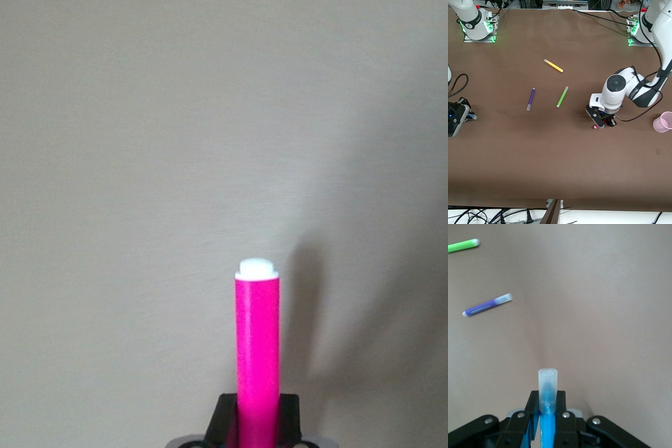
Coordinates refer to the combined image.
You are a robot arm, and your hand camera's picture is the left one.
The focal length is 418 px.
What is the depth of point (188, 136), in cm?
18.4
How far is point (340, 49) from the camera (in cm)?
17.1
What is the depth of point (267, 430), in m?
0.146
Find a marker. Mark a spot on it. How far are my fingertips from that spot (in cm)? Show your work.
Where the fingertips would meet: at (257, 420), depth ≈ 16.4 cm
Marker: at (256, 344), depth ≈ 14.0 cm
Ahead = object depth - fingertip depth = 14.0 - 16.4 = -2.4 cm
Right of the fingertips ≈ 0.1 cm
Down from the fingertips ≈ -3.5 cm
Total distance = sqrt(ahead^2 + right^2 + down^2) = sqrt((-2.4)^2 + 0.1^2 + (-3.5)^2) = 4.2 cm
